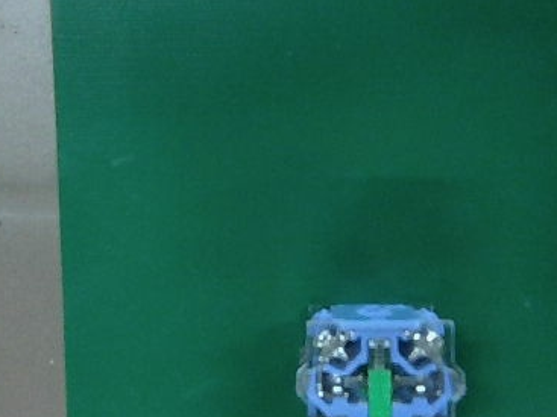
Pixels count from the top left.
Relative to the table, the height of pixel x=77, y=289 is 7.3 centimeters.
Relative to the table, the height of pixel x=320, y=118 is 7.2 centimeters.
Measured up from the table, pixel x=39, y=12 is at 0.0 centimeters.
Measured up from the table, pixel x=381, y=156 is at 7.2 centimeters.
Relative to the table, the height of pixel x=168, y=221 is 7.2 centimeters.
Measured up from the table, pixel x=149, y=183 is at 7.2 centimeters.
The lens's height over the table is 24.5 centimeters.
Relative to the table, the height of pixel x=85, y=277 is 7.3 centimeters.
